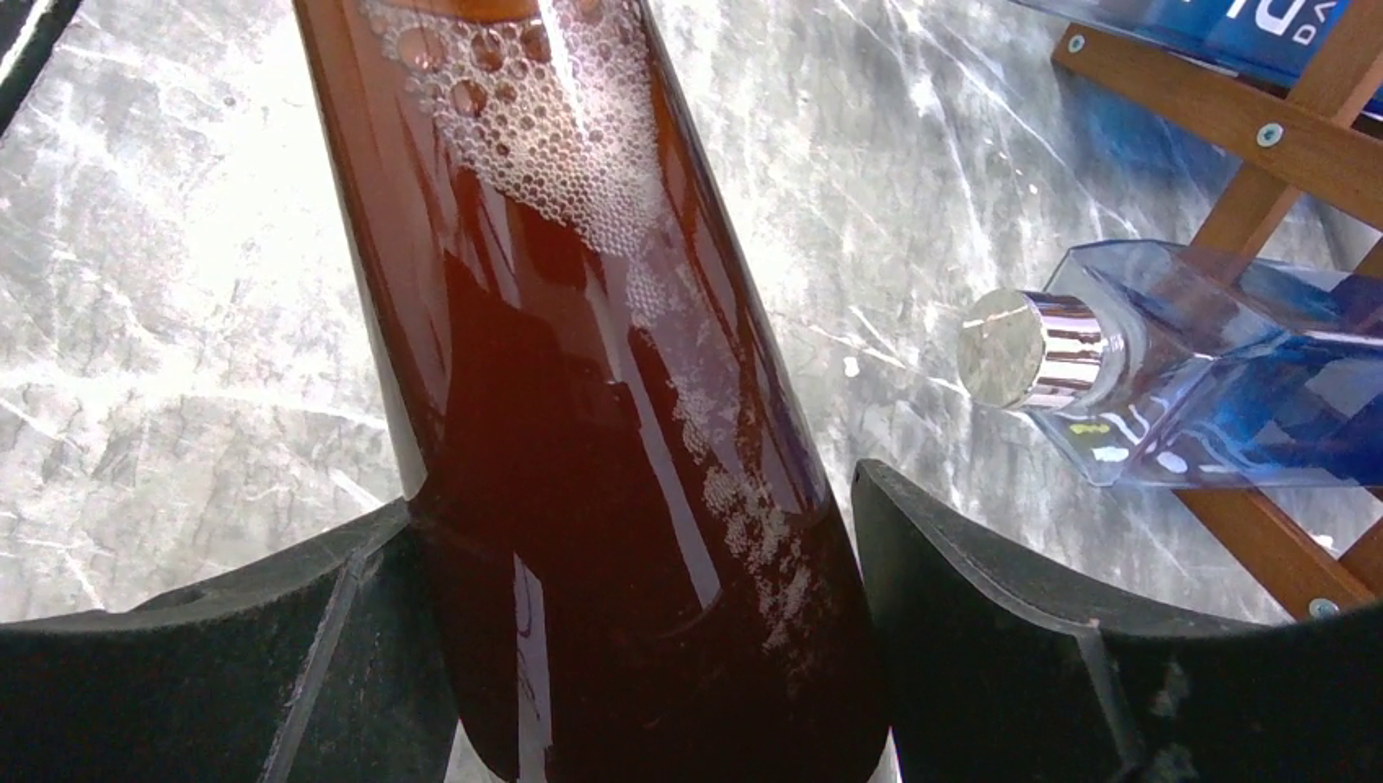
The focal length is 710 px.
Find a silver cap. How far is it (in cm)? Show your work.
Pixel: (1029, 348)
Opposite edges: (1030, 292), (1030, 406)
Apparent size = 406 - 292 = 114 px
Actual size ≈ 3.1 cm
Depth = focal length × actual size / apparent size = 710 × 3.1 / 114 = 19.3 cm
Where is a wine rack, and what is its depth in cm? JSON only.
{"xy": [1215, 131], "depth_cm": 25.2}
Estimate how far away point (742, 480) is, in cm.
8.2
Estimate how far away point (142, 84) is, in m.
0.19
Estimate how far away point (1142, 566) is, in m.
0.30
